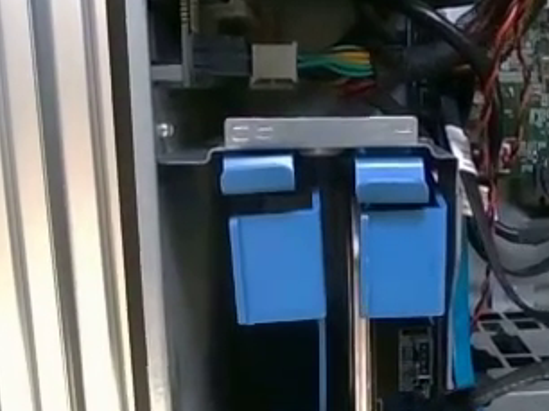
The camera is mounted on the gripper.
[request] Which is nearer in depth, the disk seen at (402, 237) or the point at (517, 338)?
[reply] Should be the disk seen at (402, 237).
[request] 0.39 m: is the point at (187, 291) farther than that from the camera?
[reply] No.
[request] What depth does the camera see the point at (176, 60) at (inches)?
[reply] It's about 6.7 in away.
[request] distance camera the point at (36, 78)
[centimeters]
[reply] 31.2 cm from the camera.
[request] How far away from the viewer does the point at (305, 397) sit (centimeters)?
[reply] 26.1 cm.
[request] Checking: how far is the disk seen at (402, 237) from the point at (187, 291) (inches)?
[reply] Straight line: 2.2 in.
